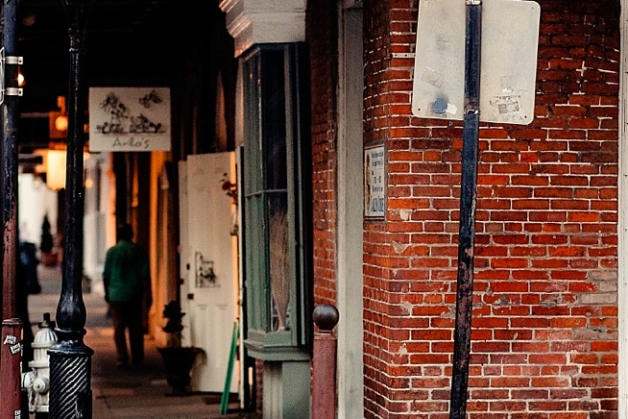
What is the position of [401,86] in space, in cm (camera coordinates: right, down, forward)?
(52, -73, 906)

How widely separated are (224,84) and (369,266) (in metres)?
6.35

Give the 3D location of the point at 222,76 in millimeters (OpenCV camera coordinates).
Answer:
(-950, -1377, 15891)

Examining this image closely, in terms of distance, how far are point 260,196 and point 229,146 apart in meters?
3.36

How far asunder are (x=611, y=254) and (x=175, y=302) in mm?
8474

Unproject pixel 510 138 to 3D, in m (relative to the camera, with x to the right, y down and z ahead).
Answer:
(1.17, -0.42, 9.08)

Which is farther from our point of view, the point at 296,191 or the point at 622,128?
the point at 296,191

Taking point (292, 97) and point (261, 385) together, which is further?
point (261, 385)

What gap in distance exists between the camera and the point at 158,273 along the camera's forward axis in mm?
23313

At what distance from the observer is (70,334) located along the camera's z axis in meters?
9.43

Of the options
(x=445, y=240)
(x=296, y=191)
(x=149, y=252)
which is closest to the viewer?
(x=445, y=240)

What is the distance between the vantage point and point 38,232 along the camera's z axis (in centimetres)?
7656

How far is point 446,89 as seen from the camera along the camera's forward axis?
7120mm

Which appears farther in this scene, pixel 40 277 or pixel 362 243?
pixel 40 277

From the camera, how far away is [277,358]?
11868 mm

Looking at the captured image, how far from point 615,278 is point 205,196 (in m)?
8.13

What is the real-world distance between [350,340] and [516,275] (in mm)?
1925

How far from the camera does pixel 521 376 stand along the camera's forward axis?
9141mm

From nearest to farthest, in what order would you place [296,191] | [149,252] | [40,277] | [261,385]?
1. [296,191]
2. [261,385]
3. [149,252]
4. [40,277]

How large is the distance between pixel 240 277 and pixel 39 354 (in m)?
2.79

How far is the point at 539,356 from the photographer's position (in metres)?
9.16

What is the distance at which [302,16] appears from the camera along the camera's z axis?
1185 cm

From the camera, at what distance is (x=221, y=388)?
16.4 m
